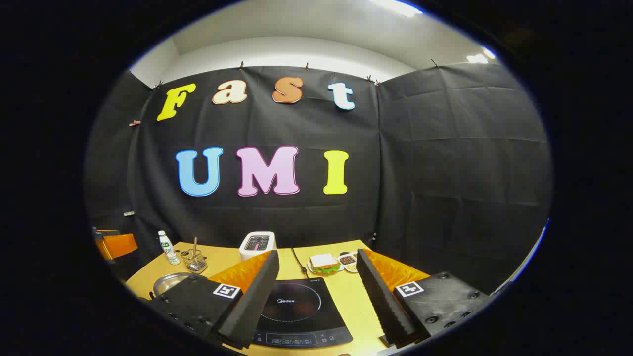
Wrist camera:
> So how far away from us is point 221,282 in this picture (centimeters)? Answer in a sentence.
In camera coordinates, point 221,282 has a depth of 7.1 cm.
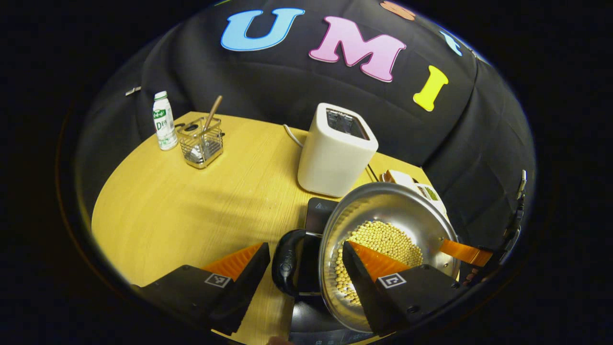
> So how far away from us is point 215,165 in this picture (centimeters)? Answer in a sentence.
In camera coordinates, point 215,165 has a depth of 33.4 cm.
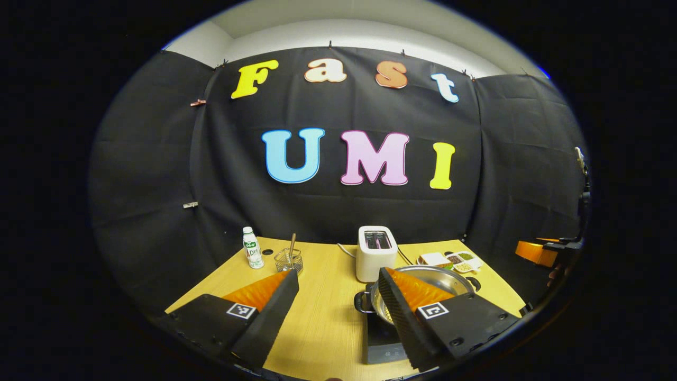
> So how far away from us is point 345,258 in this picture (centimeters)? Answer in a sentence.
In camera coordinates, point 345,258 has a depth of 71.2 cm.
